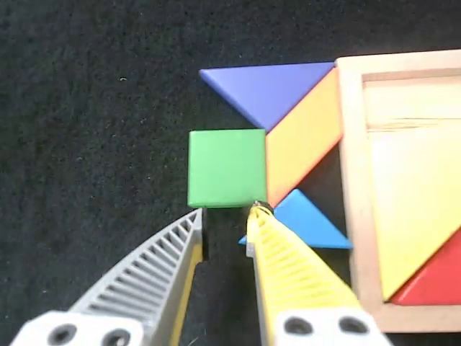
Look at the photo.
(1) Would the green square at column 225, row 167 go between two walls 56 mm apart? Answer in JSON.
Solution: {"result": true}
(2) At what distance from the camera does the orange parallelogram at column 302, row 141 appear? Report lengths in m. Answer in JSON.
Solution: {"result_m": 0.149}
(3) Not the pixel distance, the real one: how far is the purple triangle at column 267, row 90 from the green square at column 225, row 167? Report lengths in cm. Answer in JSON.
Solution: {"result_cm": 4.3}
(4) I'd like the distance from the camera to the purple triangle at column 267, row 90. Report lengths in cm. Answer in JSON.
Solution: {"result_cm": 15.5}
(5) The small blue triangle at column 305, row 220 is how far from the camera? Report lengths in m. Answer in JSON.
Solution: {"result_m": 0.142}
